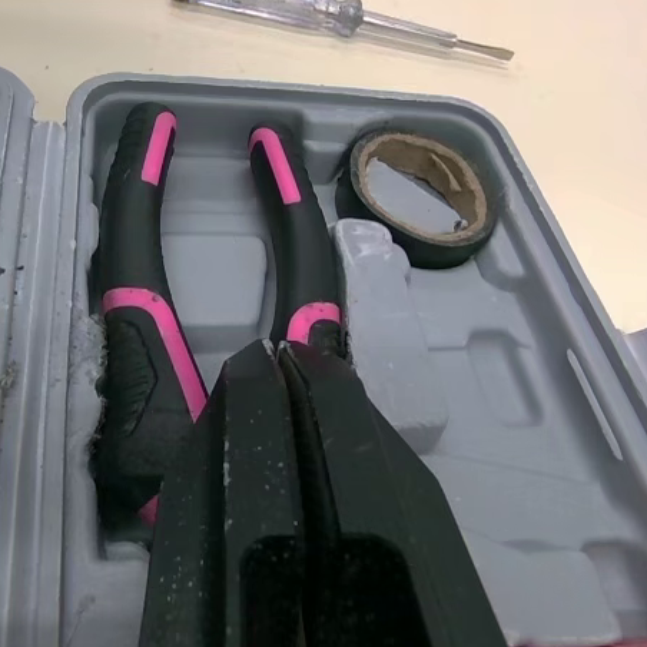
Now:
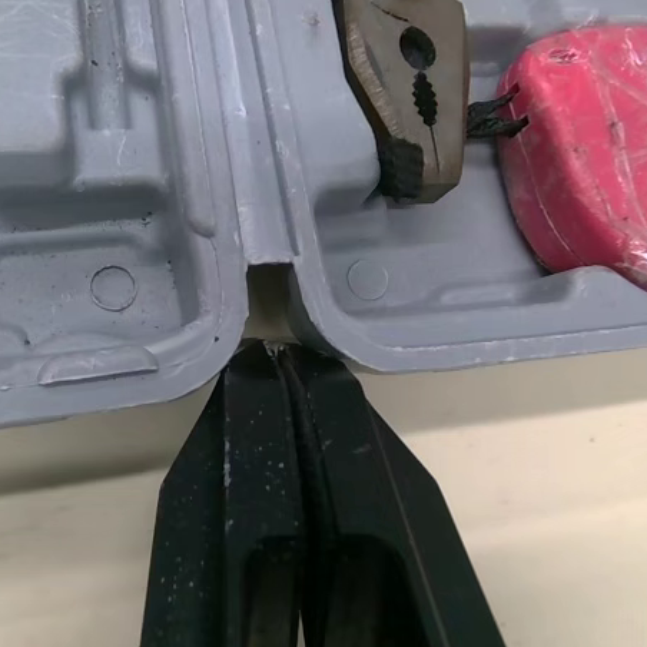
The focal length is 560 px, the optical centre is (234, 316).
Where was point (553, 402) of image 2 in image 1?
out of view
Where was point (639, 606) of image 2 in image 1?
out of view
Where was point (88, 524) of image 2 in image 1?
out of view
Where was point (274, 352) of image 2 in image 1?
on the gripper
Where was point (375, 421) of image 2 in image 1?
on the gripper
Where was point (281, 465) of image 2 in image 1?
on the gripper
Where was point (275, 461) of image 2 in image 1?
on the gripper
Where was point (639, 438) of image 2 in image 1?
out of view
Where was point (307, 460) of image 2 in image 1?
on the gripper
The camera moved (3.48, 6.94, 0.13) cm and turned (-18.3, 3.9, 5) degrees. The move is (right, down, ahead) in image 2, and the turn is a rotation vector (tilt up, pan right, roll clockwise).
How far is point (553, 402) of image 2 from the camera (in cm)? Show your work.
Match in image 1: out of view, so can't triangulate
Depth ≈ 11.1 cm
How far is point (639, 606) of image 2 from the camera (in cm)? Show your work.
Match in image 1: out of view, so can't triangulate
Depth ≈ 10.5 cm
